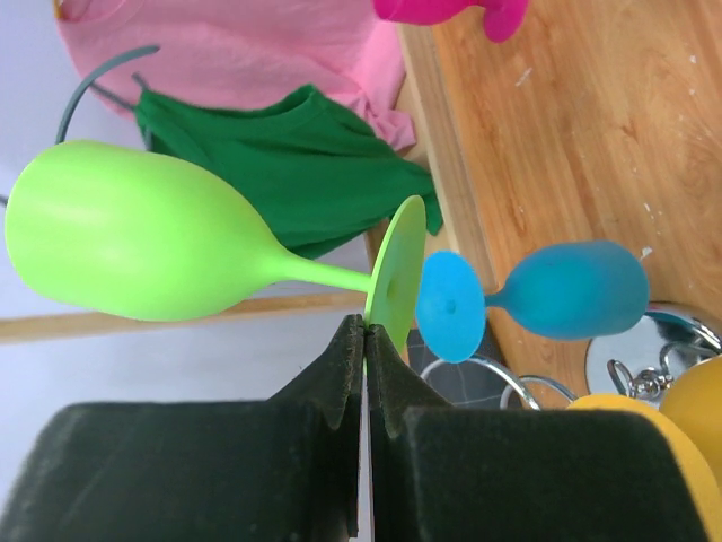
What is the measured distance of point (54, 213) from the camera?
0.572 feet

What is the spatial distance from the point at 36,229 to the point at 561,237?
47.3 cm

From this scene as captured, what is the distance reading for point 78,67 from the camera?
24.98 inches

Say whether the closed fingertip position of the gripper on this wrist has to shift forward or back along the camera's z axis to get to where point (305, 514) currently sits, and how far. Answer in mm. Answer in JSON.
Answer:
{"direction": "back", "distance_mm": 112}

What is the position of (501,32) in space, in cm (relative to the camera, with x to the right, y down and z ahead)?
(16.6, -30.2, 54.4)

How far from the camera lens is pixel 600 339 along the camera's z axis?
0.440 m

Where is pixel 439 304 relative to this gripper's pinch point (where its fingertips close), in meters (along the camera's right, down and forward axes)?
(0.050, 0.002, 0.155)

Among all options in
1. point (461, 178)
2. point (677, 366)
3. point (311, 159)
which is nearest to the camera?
point (677, 366)

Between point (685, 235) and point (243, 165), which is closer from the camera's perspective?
point (685, 235)

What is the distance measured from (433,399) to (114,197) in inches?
6.00

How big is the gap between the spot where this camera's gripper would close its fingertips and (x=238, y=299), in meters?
0.074

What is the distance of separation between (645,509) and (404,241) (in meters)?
0.143

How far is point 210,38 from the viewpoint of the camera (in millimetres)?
676

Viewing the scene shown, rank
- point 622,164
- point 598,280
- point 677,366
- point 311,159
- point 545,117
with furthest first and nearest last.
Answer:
point 311,159 > point 545,117 > point 622,164 > point 677,366 > point 598,280

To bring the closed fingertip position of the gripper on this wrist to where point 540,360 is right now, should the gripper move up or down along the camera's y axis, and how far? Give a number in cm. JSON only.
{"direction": "down", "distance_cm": 8.4}

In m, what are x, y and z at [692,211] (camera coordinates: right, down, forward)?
(0.279, -0.054, 0.375)

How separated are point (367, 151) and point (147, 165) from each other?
1.478ft

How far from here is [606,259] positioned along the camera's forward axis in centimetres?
32.9

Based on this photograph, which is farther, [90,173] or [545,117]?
[545,117]

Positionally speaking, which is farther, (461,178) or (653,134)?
(461,178)

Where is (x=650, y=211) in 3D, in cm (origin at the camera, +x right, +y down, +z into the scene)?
(26.2, -5.9, 40.5)

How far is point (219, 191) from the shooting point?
7.34 inches

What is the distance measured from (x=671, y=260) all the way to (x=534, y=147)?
201 millimetres

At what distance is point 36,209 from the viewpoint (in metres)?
0.176

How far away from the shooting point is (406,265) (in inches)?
7.06

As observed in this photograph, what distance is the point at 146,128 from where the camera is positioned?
1.438ft

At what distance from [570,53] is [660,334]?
0.303m
